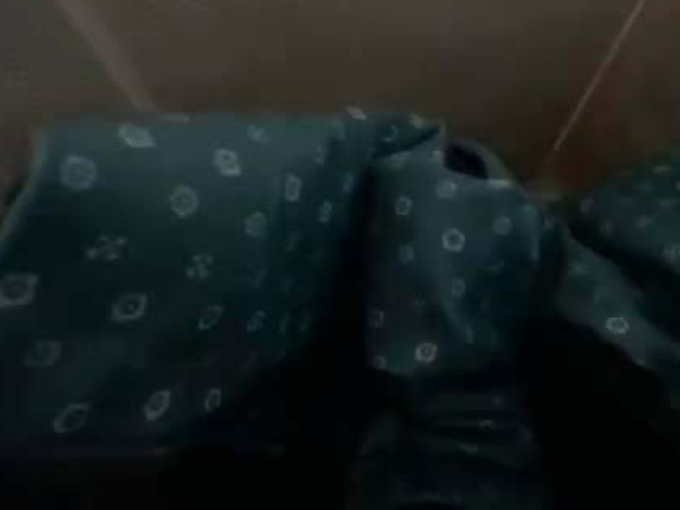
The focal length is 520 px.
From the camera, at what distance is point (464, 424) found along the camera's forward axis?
8.6 cm

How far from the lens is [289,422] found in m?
0.07

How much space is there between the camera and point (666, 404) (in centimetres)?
6.4

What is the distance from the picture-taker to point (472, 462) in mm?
84

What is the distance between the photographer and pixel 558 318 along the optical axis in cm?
9.7

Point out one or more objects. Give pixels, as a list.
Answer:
- teal garment (276,263)
- box wall (355,39)
